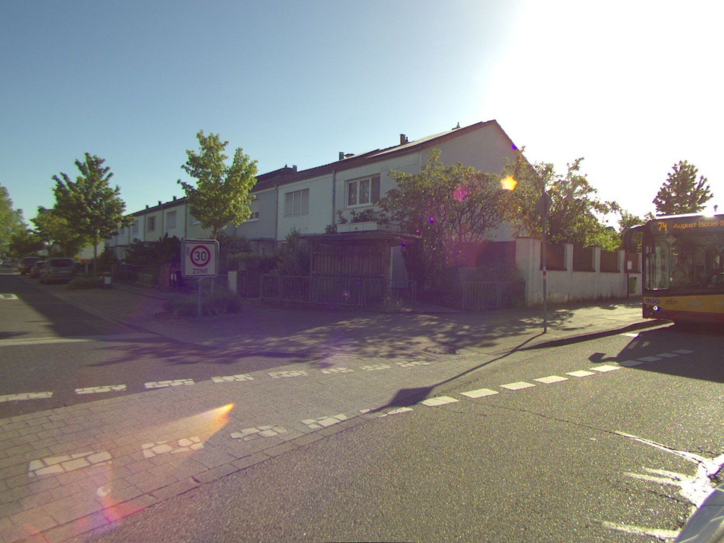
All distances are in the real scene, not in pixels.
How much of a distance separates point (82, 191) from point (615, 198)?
27.3 meters

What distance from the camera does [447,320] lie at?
37.9 feet

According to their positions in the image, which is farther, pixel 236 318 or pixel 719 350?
pixel 236 318

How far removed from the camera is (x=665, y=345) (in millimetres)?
9064

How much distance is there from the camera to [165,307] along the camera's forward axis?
42.3 ft

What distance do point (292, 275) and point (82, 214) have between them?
711 inches

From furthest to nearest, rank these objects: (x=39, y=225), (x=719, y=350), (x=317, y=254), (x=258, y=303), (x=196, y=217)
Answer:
(x=39, y=225) → (x=258, y=303) → (x=317, y=254) → (x=196, y=217) → (x=719, y=350)

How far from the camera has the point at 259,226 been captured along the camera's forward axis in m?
29.6

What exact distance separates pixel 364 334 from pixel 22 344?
5963 millimetres

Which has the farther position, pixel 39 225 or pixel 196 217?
pixel 39 225

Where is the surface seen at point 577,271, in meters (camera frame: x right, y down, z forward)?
(8.22, -0.02, 17.01)

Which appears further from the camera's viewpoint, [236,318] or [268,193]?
[268,193]

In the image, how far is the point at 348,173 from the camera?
73.5 ft

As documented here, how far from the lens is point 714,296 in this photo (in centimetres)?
1062

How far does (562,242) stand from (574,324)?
7.77 m

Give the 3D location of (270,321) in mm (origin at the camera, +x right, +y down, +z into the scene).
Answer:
(-2284, 1197, 11253)

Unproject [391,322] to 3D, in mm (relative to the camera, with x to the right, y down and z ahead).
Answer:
(729, 1216, 11090)

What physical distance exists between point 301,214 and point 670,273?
18.1 meters

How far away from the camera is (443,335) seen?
9590mm

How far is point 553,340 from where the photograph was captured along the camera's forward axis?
360 inches

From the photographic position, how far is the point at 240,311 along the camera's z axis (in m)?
13.2

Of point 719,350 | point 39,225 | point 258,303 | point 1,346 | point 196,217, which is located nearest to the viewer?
point 1,346

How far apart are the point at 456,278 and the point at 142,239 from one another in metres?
38.3
